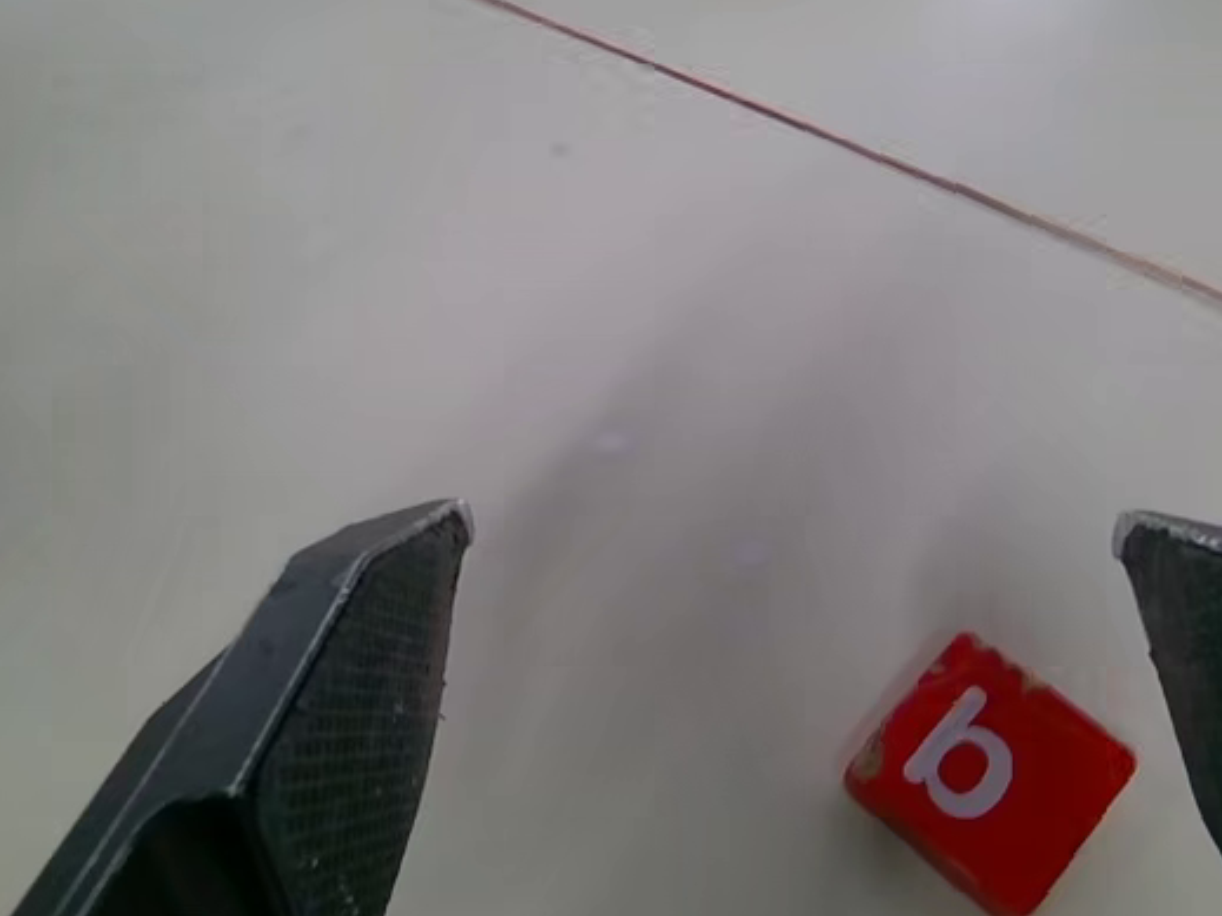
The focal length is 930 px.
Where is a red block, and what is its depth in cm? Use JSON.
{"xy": [987, 766], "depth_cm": 12.9}
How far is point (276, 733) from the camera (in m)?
0.061
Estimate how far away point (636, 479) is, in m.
0.173
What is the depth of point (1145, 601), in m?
0.096
